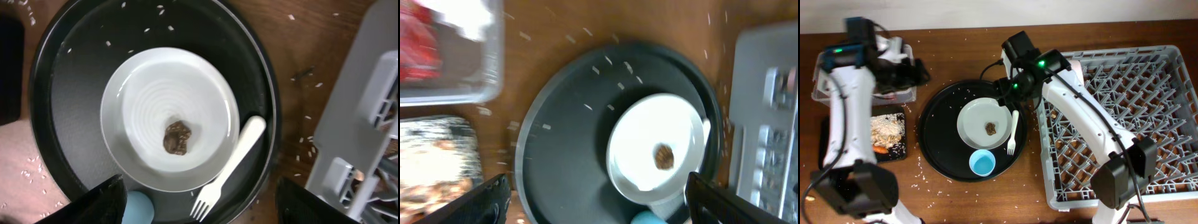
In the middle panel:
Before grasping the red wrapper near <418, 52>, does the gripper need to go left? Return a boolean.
True

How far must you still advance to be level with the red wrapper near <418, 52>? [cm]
Roughly 16.3 centimetres.

